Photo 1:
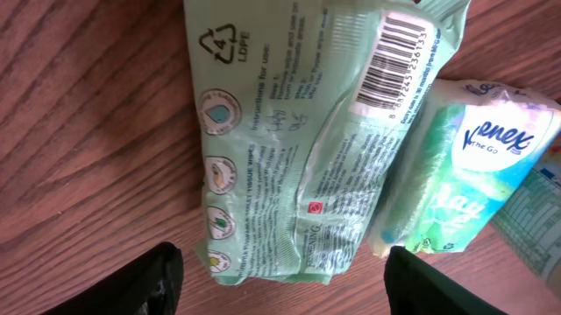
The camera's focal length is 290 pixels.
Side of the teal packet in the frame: right.
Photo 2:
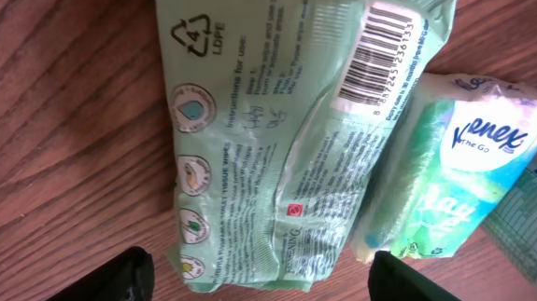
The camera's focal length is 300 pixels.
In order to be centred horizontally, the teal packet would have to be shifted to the left.
